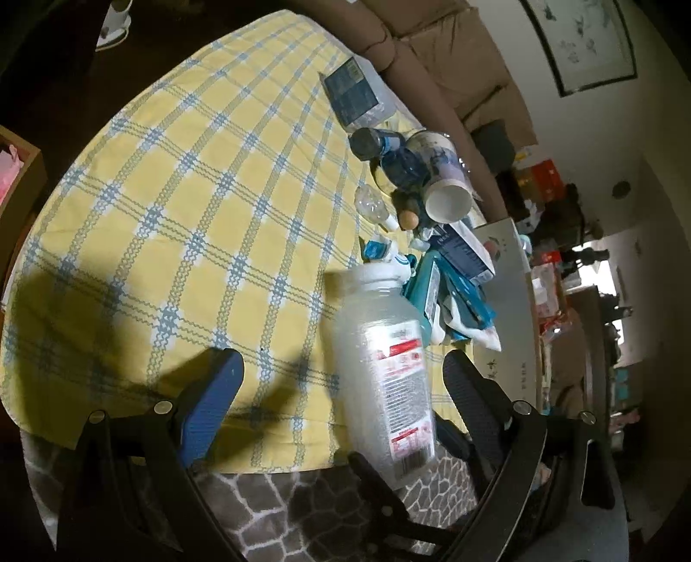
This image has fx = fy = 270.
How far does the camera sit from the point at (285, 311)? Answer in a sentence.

The camera depth at the point at (285, 311) is 160 millimeters.

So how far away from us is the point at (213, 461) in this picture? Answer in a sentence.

The distance from the camera to the point at (213, 461) is 102 millimeters.

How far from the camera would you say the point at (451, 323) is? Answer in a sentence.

The point at (451, 323) lies at roughly 272 millimeters from the camera.

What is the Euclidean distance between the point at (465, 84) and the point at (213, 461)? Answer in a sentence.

The point at (465, 84) and the point at (213, 461) are 1694 millimeters apart.

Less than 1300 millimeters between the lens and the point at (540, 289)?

Yes

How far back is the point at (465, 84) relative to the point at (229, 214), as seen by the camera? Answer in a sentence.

Along the optical axis, the point at (465, 84) is offset behind the point at (229, 214) by 923 millimeters.

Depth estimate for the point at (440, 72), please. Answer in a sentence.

The point at (440, 72) lies at roughly 1016 millimeters from the camera.

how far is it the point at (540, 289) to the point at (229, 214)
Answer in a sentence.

The segment joining the point at (540, 289) and the point at (229, 214) has a length of 878 millimeters.

